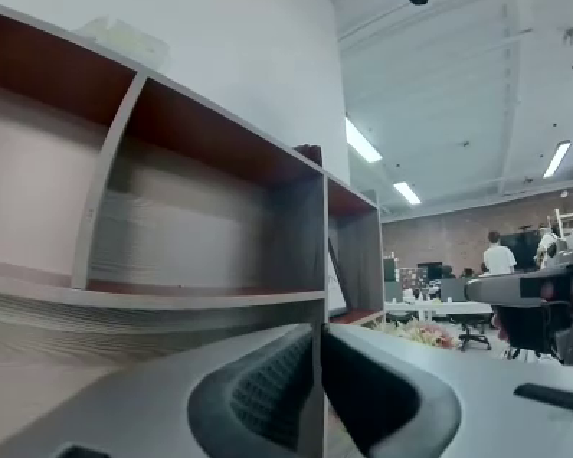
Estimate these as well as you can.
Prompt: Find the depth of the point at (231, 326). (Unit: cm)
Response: ~37.0 centimeters

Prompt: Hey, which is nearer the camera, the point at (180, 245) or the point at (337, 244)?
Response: the point at (180, 245)

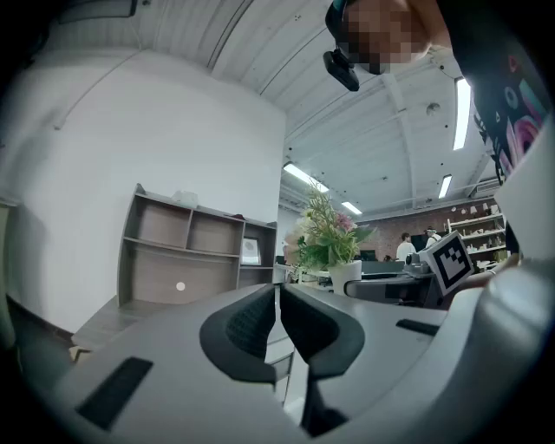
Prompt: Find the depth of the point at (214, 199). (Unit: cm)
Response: ~116.4 centimeters

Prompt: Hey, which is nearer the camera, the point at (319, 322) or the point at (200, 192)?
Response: the point at (319, 322)

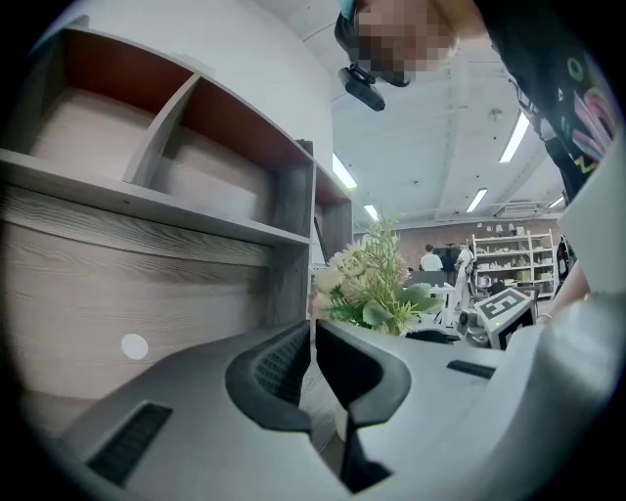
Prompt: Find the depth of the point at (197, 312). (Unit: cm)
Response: ~24.6 centimeters

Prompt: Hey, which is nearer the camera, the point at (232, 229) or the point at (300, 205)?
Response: the point at (232, 229)

